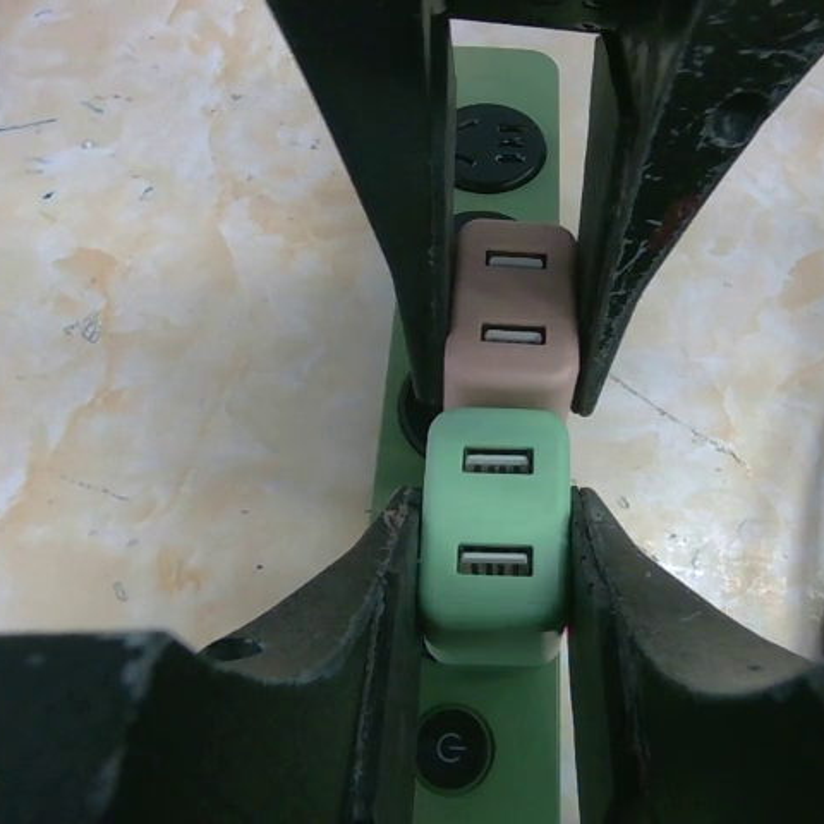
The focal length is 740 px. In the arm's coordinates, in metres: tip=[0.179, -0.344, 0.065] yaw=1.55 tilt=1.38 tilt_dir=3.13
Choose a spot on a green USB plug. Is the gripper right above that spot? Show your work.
Green USB plug: pixel (498, 454)
Where the gripper would land: (498, 508)
Gap right in the image ≈ 0.001 m
Gap up in the image ≈ 0.002 m
Image right, in the arm's axes = (cos(yaw), sin(yaw)) = (cos(1.55), sin(1.55)) = (0.021, 1.000)
Image up, in the arm's axes = (-sin(yaw), cos(yaw)) = (-1.000, 0.021)
Move = gap right × image right + gap up × image up = 0.001 × (0.021, 1.000) + 0.002 × (-1.000, 0.021) = (-0.002, 0.001) m
Target = tip + move = (0.179, -0.344) + (-0.002, 0.001) = (0.177, -0.343) m
Distance to move = √((-0.002)² + 0.001²) = 0.002 m
Lined up (within 0.02 m)? 0.002 < 0.02, so yes
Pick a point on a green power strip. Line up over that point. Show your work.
Green power strip: pixel (488, 704)
Where the gripper would land: (498, 508)
Gap right in the image ≈ -0.002 m
Gap up in the image ≈ -0.034 m
Image right, in the arm's axes = (cos(yaw), sin(yaw)) = (cos(1.55), sin(1.55)) = (0.021, 1.000)
Image up, in the arm's axes = (-sin(yaw), cos(yaw)) = (-1.000, 0.021)
Move = gap right × image right + gap up × image up = -0.002 × (0.021, 1.000) + (-0.034) × (-1.000, 0.021) = (0.034, -0.003) m
Target = tip + move = (0.179, -0.344) + (0.034, -0.003) = (0.213, -0.347) m
Distance to move = √(0.034² + (-0.003)²) = 0.034 m
Lined up already (within 0.02 m)? 0.034 ≥ 0.02, so no
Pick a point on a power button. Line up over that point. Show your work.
Power button: pixel (452, 745)
Where the gripper would land: (498, 508)
Gap right in the image ≈ -0.009 m
Gap up in the image ≈ -0.042 m
Image right, in the arm's axes = (cos(yaw), sin(yaw)) = (cos(1.55), sin(1.55)) = (0.021, 1.000)
Image up, in the arm's axes = (-sin(yaw), cos(yaw)) = (-1.000, 0.021)
Move = gap right × image right + gap up × image up = -0.009 × (0.021, 1.000) + (-0.042) × (-1.000, 0.021) = (0.042, -0.010) m
Target = tip + move = (0.179, -0.344) + (0.042, -0.010) = (0.221, -0.354) m
Distance to move = √(0.042² + (-0.010)²) = 0.043 m
Lined up already (within 0.02 m)? 0.043 ≥ 0.02, so no
